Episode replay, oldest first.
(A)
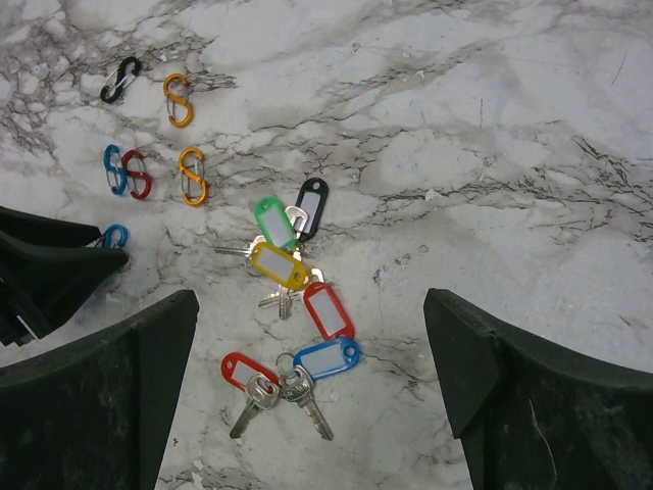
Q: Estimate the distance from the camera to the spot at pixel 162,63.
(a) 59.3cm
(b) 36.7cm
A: b
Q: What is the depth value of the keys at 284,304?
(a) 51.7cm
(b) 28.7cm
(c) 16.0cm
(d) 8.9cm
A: b
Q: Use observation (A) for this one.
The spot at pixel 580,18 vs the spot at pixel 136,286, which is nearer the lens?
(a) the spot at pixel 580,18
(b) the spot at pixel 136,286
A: a
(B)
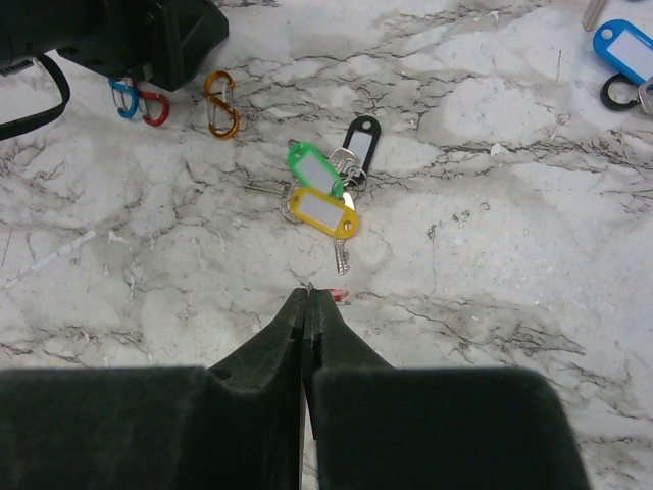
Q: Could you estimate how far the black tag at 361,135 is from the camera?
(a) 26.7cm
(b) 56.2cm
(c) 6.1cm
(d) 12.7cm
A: a
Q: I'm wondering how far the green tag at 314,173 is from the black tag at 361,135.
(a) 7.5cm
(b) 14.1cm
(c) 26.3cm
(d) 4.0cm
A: d
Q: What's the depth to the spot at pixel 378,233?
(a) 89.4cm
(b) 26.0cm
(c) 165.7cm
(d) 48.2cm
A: b
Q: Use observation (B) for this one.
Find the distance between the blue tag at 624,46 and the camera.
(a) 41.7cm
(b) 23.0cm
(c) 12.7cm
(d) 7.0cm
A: b
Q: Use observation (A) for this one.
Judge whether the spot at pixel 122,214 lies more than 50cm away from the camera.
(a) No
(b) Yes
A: a
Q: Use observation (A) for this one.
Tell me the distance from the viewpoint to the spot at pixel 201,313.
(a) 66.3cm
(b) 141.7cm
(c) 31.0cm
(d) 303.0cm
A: c
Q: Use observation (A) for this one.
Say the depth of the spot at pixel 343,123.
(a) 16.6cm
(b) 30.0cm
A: b
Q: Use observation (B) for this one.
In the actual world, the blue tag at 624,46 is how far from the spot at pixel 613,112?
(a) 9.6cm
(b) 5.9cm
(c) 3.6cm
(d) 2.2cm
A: c
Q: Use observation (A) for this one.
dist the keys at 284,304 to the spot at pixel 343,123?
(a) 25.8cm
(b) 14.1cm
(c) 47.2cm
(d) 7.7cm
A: b
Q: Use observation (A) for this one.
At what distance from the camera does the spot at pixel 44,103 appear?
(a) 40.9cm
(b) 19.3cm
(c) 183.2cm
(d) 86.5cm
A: a
